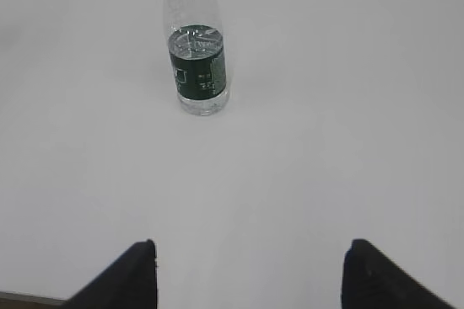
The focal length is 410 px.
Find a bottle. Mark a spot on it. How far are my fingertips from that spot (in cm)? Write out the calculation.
Where the fingertips would meet: at (246, 254), depth ≈ 12.1 cm
Bottle: at (196, 50), depth ≈ 39.5 cm
Ahead = object depth − fingertip depth = 39.5 − 12.1 = 27.4 cm
Right of the fingertips ≈ -5.0 cm
Down from the fingertips ≈ -13.8 cm
Distance = √(ahead² + right² + down²) = √(27.4² + (-5.0)² + (-13.8)²) = 31.1 cm
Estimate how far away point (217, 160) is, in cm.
42.6
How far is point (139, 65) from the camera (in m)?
0.518
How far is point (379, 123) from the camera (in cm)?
46.3
